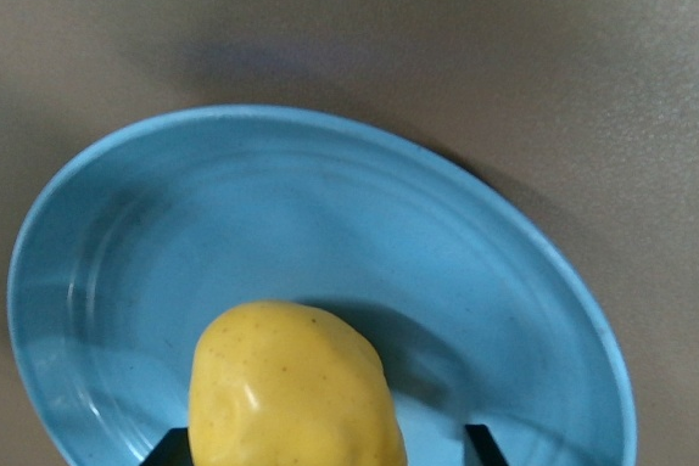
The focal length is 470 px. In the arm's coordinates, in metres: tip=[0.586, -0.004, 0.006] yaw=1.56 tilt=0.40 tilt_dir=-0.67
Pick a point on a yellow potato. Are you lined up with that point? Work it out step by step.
Yellow potato: pixel (297, 445)
Where the gripper would land: (334, 425)
Offset right in the image ≈ 0.006 m (as if seen from straight overhead; perspective puts the point's pixel left of the landing spot)
Offset up in the image ≈ 0.037 m (as if seen from straight overhead; perspective puts the point's pixel below the landing spot)
Image right, in the arm's axes = (cos(yaw), sin(yaw)) = (cos(1.56), sin(1.56)) = (0.011, 1.000)
Image up, in the arm's axes = (-sin(yaw), cos(yaw)) = (-1.000, 0.011)
Move = offset right × image right + offset up × image up = 0.006 × (0.011, 1.000) + 0.037 × (-1.000, 0.011) = (-0.037, 0.006) m
Target = tip + move = (0.586, -0.004) + (-0.037, 0.006) = (0.549, 0.002) m
Length of the move = √((-0.037)² + 0.006²) = 0.037 m
Lined up (within 0.02 m)? 0.037 ≥ 0.02, so no
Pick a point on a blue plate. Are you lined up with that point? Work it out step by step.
Blue plate: pixel (200, 212)
Where the gripper would land: (334, 425)
Offset right in the image ≈ -0.036 m
Offset up in the image ≈ 0.081 m
Image right, in the arm's axes = (cos(yaw), sin(yaw)) = (cos(1.56), sin(1.56)) = (0.011, 1.000)
Image up, in the arm's axes = (-sin(yaw), cos(yaw)) = (-1.000, 0.011)
Move = offset right × image right + offset up × image up = -0.036 × (0.011, 1.000) + 0.081 × (-1.000, 0.011) = (-0.081, -0.035) m
Target = tip + move = (0.586, -0.004) + (-0.081, -0.035) = (0.505, -0.039) m
Length of the move = √((-0.081)² + (-0.035)²) = 0.088 m
Lined up (within 0.02 m)? 0.088 ≥ 0.02, so no
